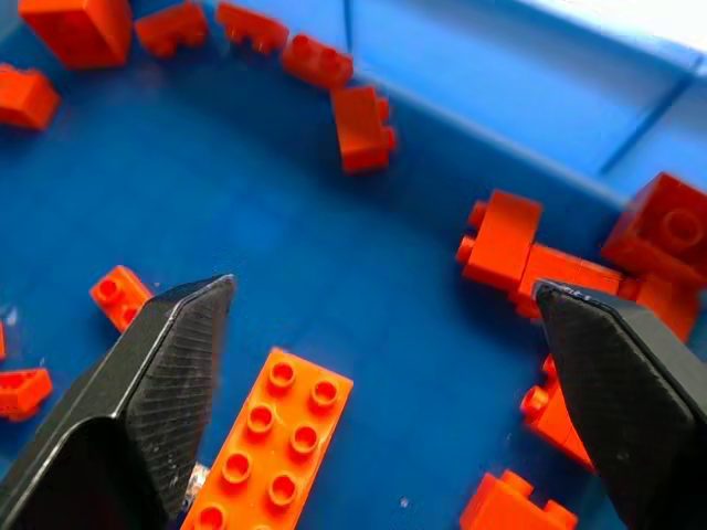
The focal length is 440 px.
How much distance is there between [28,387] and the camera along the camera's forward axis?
0.485 ft

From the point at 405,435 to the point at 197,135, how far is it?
14.4 centimetres

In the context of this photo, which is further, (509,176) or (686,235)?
(509,176)

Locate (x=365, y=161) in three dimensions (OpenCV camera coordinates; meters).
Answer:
(0.006, -0.040, 0.169)

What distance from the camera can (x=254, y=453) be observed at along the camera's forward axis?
12.6 cm

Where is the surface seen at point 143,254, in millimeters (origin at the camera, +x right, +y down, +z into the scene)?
(-81, -4, 171)

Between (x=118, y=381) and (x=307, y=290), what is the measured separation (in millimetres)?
99

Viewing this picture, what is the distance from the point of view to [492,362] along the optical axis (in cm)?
14.5

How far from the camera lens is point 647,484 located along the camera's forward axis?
0.063 meters

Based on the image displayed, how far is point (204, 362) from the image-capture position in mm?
82

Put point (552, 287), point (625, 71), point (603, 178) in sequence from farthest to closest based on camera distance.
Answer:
point (603, 178) > point (625, 71) > point (552, 287)

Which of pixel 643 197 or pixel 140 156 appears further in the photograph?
pixel 140 156

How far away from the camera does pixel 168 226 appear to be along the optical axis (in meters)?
0.173

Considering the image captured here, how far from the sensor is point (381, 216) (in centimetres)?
16.4

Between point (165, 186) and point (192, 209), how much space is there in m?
0.017

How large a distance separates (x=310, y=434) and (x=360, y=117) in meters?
0.116

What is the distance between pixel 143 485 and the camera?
0.199ft

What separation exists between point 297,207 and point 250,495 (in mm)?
99

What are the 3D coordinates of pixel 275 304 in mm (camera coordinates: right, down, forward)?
(-27, 14, 158)

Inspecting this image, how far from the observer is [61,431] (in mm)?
54

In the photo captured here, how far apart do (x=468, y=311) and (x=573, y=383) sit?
6.6 centimetres

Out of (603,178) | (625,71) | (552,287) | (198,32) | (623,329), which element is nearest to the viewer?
(623,329)

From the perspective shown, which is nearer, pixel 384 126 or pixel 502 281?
pixel 502 281
